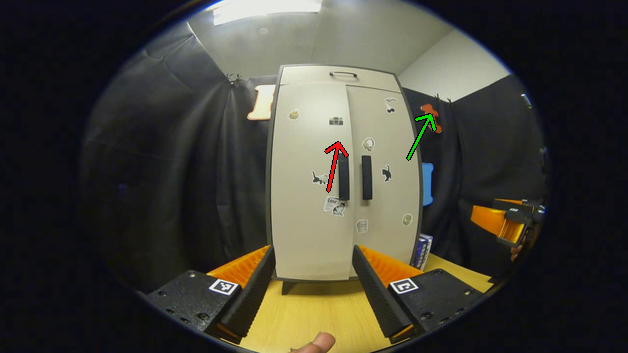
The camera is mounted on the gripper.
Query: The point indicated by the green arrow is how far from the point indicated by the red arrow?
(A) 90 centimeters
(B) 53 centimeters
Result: A
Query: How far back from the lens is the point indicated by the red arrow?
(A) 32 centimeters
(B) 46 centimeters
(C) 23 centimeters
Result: B
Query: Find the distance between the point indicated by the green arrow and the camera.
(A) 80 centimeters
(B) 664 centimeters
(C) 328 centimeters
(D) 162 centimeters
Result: A
